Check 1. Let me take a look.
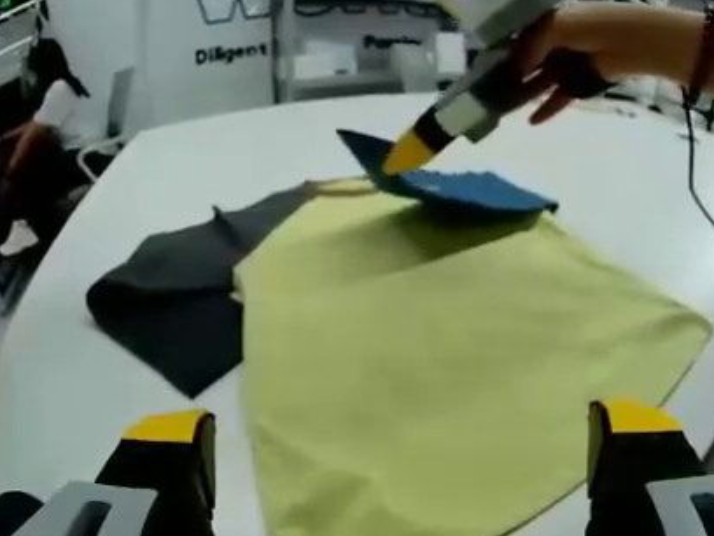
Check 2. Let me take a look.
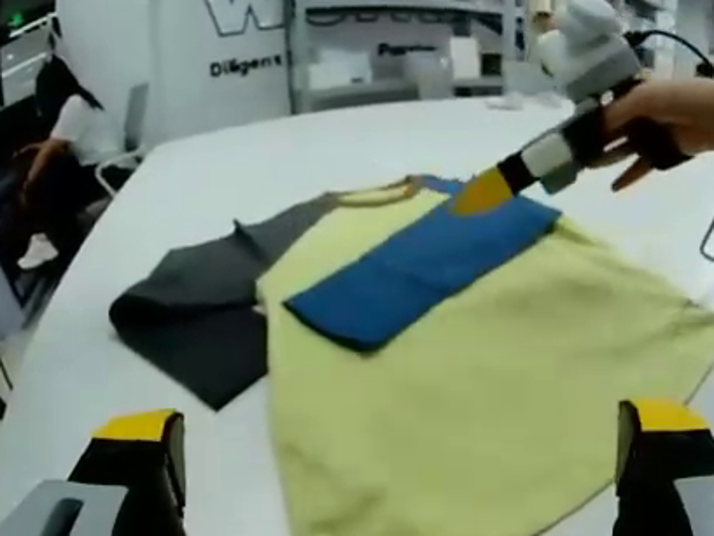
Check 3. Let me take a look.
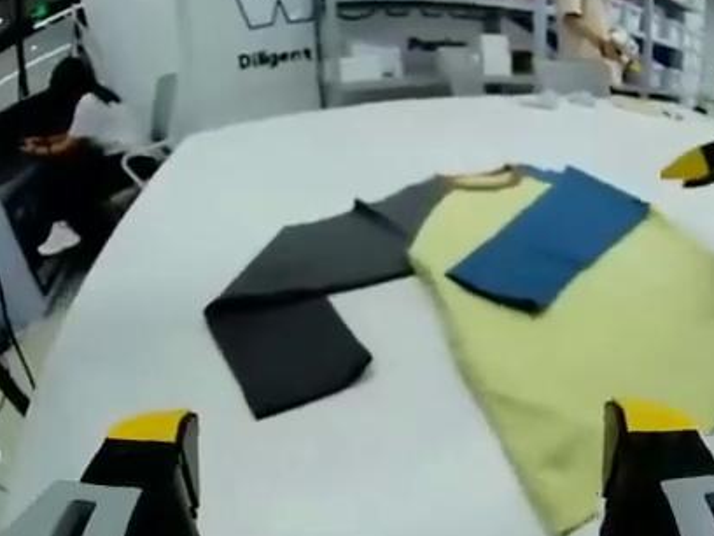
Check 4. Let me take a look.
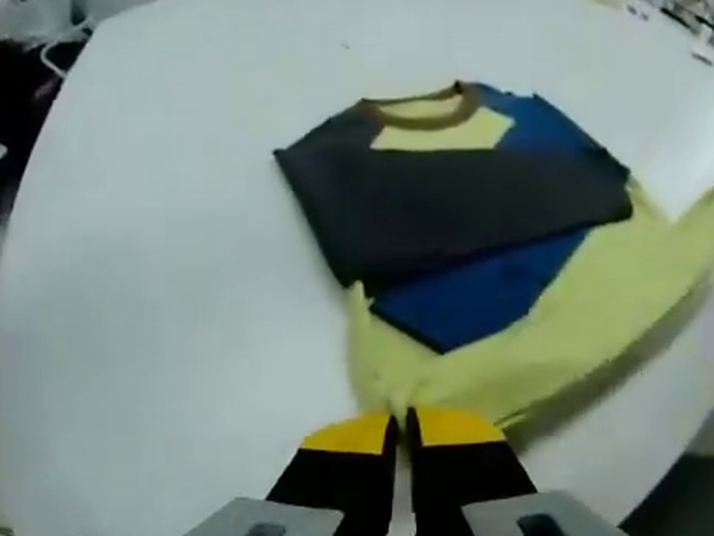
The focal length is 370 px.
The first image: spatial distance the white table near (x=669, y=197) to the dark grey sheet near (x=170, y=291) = 70 cm
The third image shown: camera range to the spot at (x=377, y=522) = 15 cm
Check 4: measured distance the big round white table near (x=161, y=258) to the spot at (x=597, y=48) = 81 cm
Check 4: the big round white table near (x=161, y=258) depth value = 27 cm
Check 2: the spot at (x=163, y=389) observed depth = 23 cm
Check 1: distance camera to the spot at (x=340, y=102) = 103 cm
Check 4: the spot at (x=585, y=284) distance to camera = 23 cm
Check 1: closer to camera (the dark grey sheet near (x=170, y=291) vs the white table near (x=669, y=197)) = the dark grey sheet
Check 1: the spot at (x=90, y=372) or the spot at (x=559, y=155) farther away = the spot at (x=559, y=155)
